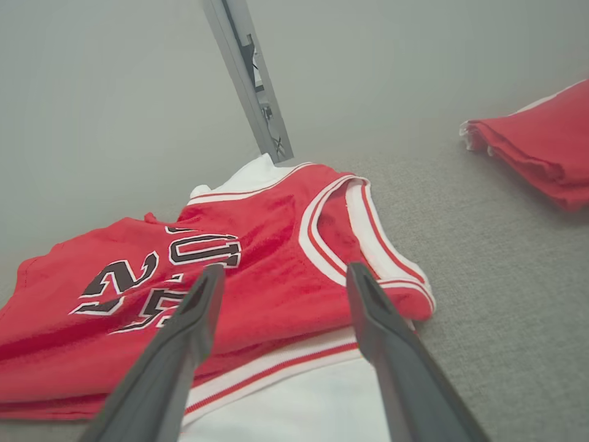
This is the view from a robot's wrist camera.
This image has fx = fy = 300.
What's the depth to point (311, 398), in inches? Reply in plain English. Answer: Relative to the camera, point (311, 398) sits at a depth of 5.6 inches.
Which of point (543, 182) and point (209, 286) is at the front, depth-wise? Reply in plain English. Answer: In the comparison between point (543, 182) and point (209, 286), the closer to the camera is point (209, 286).
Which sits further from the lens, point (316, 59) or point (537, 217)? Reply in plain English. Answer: Comparing how far point (537, 217) and point (316, 59) are from the camera, the farther is point (316, 59).
